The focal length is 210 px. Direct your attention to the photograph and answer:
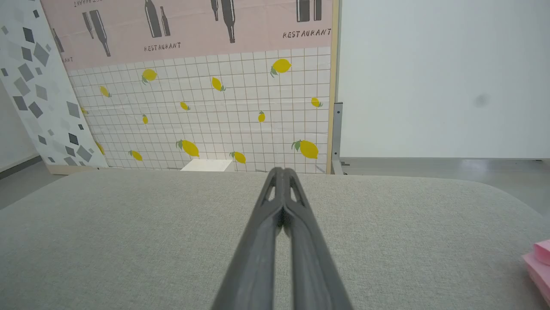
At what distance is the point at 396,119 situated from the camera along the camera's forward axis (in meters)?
0.993

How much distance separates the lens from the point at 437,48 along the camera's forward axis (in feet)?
2.768

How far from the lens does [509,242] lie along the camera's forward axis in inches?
10.52

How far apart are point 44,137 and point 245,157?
1.275 m

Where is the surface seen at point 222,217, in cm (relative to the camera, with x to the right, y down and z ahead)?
(-8.4, 10.2, 34.2)

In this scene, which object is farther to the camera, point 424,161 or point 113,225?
point 424,161

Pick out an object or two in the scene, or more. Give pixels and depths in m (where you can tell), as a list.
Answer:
- grey fabric-covered table [129,224]: 0.344 m
- light pink thin-fabric garment [539,264]

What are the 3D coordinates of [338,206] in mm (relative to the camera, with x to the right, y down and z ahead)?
(105, 86, 351)

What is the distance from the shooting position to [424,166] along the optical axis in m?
1.070

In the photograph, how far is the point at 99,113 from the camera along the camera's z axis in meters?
1.078

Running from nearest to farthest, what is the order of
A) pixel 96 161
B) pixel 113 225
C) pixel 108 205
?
pixel 113 225 < pixel 108 205 < pixel 96 161

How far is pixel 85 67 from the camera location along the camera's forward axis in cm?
97.5

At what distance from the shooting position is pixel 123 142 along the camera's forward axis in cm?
114.1

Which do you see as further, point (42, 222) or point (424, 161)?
point (424, 161)

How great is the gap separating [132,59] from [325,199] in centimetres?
103.0

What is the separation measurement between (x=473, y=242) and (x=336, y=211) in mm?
179

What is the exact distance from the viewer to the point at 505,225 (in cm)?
29.6

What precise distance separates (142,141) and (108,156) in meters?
0.295
